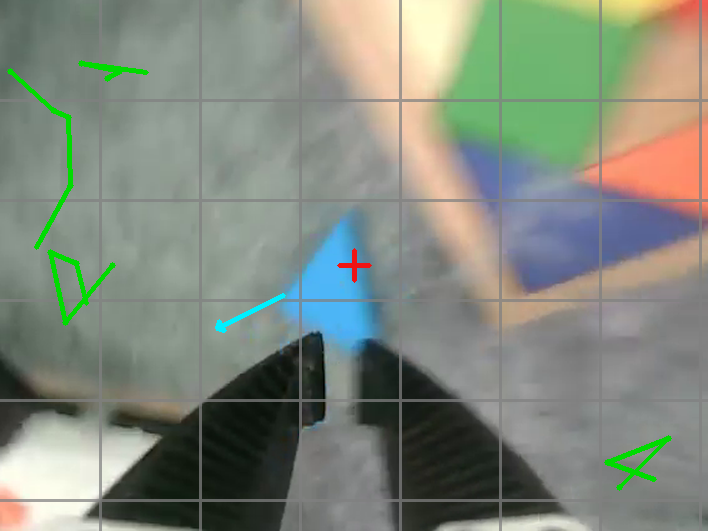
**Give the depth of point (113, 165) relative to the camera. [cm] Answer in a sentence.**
It's about 14.6 centimeters away.

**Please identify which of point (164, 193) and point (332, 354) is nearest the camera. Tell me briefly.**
Should be point (164, 193).

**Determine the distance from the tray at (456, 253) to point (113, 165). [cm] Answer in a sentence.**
I get 9.1 centimeters.

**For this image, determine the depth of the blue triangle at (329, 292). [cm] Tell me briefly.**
About 15.4 centimeters.

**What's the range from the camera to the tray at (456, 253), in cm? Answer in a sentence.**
The camera is 14.4 centimeters from the tray at (456, 253).

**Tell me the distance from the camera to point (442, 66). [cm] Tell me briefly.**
Estimated at 12.5 centimeters.

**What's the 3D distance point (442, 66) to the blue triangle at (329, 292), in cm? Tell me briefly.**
Approximately 6.5 centimeters.

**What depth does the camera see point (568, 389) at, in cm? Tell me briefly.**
Estimated at 17.7 centimeters.

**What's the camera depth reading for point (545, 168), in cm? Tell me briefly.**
About 13.3 centimeters.

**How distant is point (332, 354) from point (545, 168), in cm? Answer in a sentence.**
My estimate is 8.4 centimeters.

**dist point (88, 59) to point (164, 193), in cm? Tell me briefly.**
Somewhere around 3.6 centimeters.

